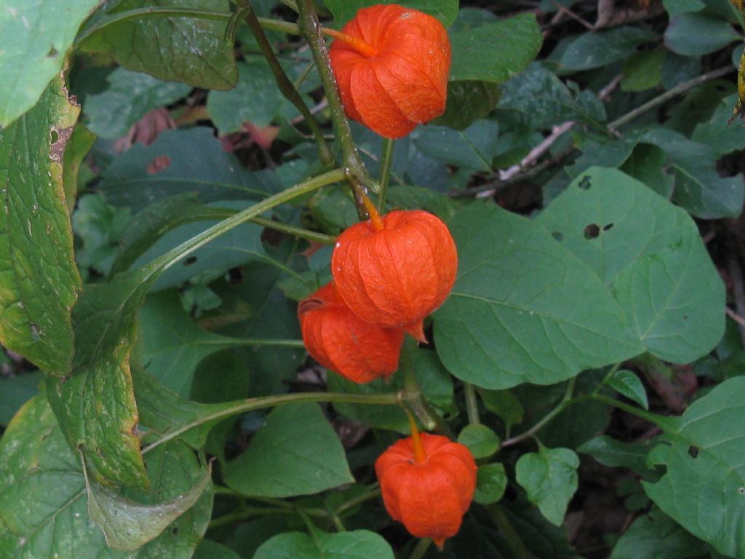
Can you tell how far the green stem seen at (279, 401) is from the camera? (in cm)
47.7cm
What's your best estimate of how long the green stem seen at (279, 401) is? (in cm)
10.5cm
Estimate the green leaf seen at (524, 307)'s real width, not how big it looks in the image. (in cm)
6.8cm
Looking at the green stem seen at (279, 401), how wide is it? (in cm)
0.4cm
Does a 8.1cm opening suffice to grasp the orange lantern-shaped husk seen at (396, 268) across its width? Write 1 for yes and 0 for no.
1
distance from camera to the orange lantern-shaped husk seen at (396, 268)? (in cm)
38.2cm
